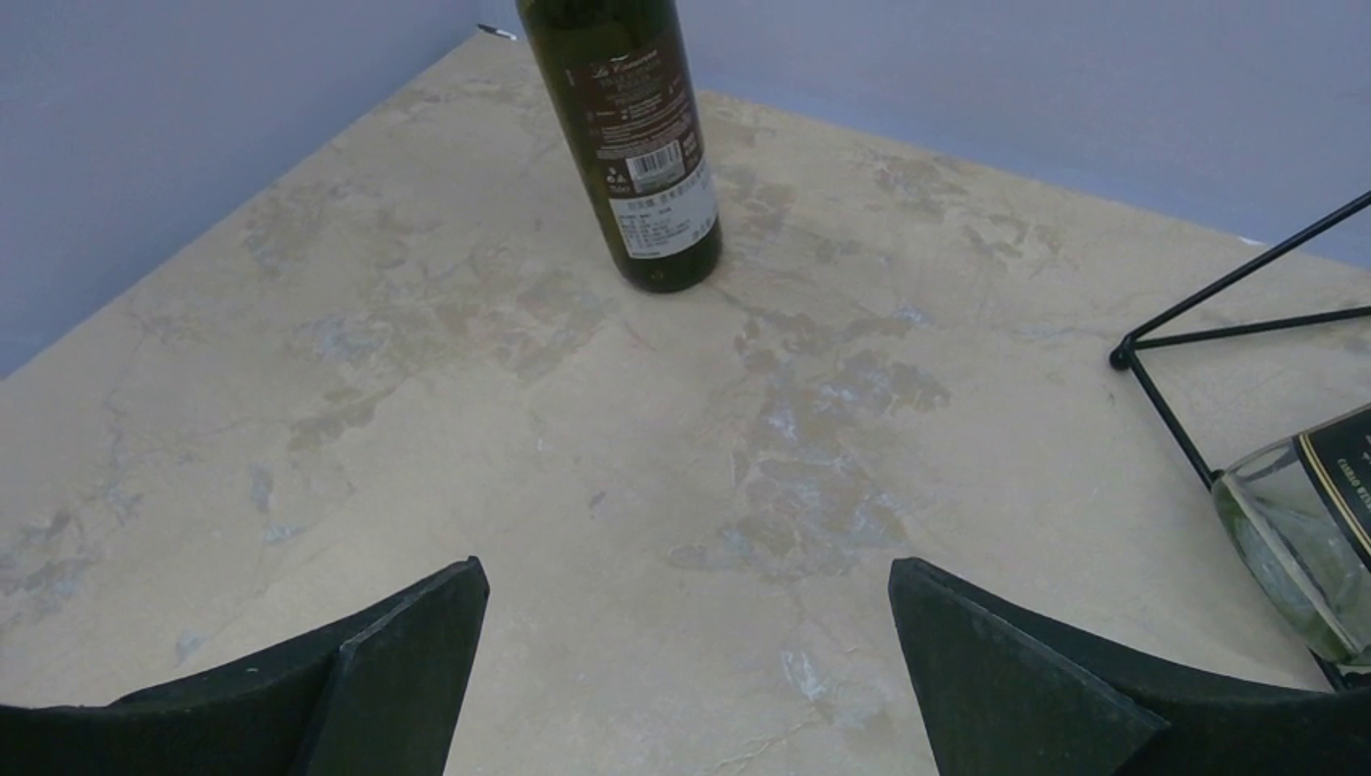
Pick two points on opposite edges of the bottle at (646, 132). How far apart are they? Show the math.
True span ≈ 7.0 cm
Edges: (572, 152), (699, 118)
Span in pixels = √((699 - 572)² + (152 - 118)²) = 131 px
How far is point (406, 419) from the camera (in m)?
0.435
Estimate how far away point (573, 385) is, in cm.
42.6
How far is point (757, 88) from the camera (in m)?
0.557
